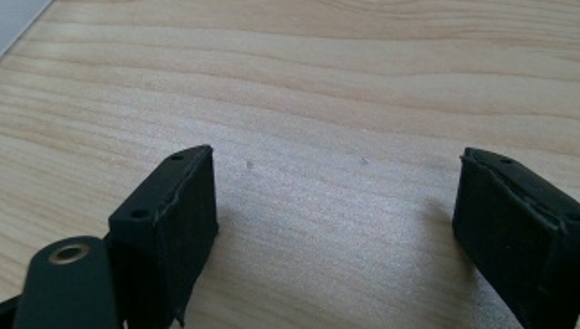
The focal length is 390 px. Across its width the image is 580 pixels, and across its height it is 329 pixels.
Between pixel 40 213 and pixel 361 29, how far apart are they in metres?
0.12

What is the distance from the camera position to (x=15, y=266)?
10.4cm

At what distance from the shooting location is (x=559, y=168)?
0.373ft

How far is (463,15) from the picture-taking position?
5.65 inches

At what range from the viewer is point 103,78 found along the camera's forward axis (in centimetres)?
13.3

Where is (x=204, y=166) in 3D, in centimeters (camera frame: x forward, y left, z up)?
(8.7, 1.9, 0.0)

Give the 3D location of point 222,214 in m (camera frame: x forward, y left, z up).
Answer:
(0.110, 0.019, -0.014)

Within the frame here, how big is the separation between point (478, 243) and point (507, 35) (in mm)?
93

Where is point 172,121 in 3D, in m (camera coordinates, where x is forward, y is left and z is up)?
(0.124, 0.037, 0.014)

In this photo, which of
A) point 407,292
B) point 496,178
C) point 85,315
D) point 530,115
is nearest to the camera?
point 85,315

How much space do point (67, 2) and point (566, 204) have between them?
171 mm

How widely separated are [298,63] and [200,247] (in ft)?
0.25

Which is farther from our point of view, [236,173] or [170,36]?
[170,36]

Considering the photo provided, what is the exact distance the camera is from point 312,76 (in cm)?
13.1

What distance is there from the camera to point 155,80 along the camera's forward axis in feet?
0.43

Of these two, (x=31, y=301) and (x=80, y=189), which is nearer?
(x=31, y=301)

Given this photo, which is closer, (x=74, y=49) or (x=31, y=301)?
(x=31, y=301)

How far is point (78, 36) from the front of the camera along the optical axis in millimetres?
142

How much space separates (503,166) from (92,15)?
14.6 centimetres

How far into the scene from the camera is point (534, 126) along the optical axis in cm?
12.0

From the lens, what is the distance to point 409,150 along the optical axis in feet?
0.39

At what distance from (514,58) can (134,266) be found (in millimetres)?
136

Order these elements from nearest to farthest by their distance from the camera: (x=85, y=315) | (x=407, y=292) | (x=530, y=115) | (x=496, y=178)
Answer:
(x=85, y=315), (x=496, y=178), (x=407, y=292), (x=530, y=115)
